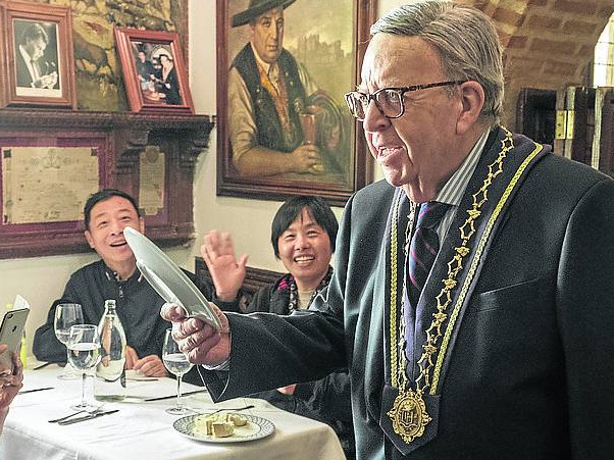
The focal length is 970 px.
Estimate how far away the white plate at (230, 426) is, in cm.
291.6
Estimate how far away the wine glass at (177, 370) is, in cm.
311.1
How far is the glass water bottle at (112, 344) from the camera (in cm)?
317.8
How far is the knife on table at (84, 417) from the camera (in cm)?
309.8
